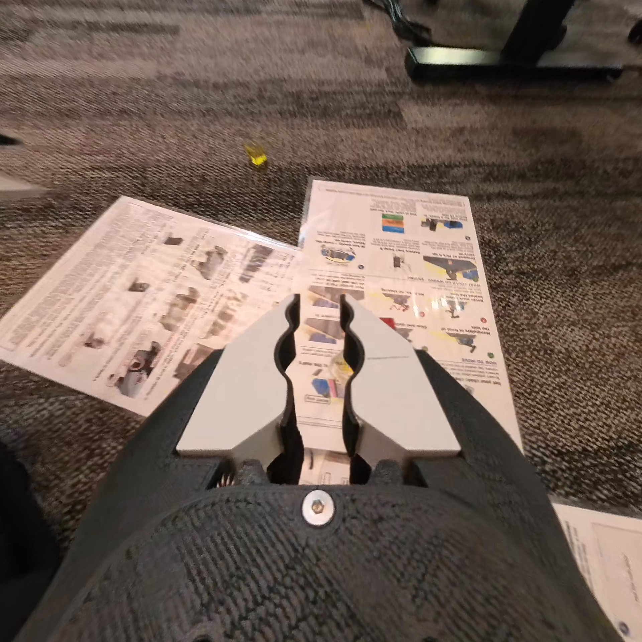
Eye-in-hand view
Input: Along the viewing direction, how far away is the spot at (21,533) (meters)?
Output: 0.233 m
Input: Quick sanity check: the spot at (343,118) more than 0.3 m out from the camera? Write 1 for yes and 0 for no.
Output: 1
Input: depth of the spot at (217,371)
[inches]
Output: 3.4 in
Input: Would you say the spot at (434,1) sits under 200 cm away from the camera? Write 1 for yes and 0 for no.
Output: 1
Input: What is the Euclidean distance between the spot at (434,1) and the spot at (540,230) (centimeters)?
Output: 97.4 cm
